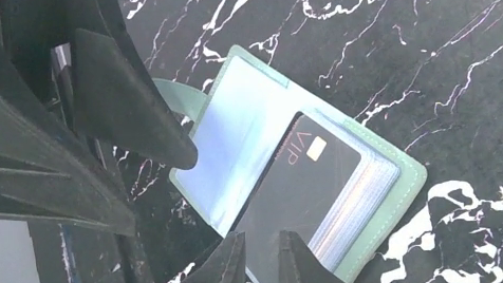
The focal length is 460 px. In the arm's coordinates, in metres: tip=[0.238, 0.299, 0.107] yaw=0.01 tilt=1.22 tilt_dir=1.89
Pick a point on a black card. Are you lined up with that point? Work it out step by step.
Black card: at (314, 163)
Where the gripper would land if lowered vertically: (384, 255)
Error right in the image ≈ -0.025 m
Error up in the image ≈ 0.046 m
Image right, in the arm's axes = (cos(yaw), sin(yaw)) = (cos(0.01), sin(0.01)) = (1.000, 0.010)
Image up, in the arm's axes = (-sin(yaw), cos(yaw)) = (-0.010, 1.000)
Move = error right × image right + error up × image up = -0.025 × (1.000, 0.010) + 0.046 × (-0.010, 1.000) = (-0.025, 0.046) m
Target = tip + move = (0.238, 0.299) + (-0.025, 0.046) = (0.213, 0.345) m
Distance to move = √((-0.025)² + 0.046²) = 0.052 m
Lined up (within 0.02 m)? 0.052 ≥ 0.02, so no
